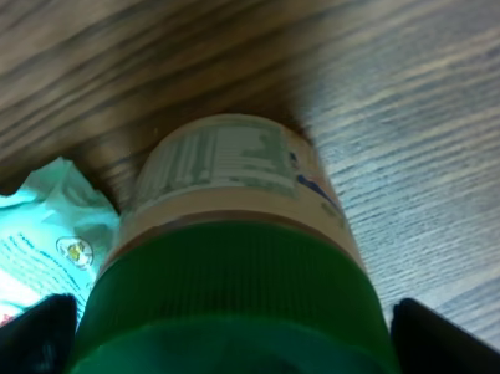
**Question:** Along the line the hand is pointing, how far ahead of the fingertips does the snack pouch at (10, 250) lie? Measure in cm. Round it.
**Answer:** Around 3 cm to go.

**Question:** Does aligning the hand with the snack pouch at (10, 250) involve moving right?
**Answer:** No

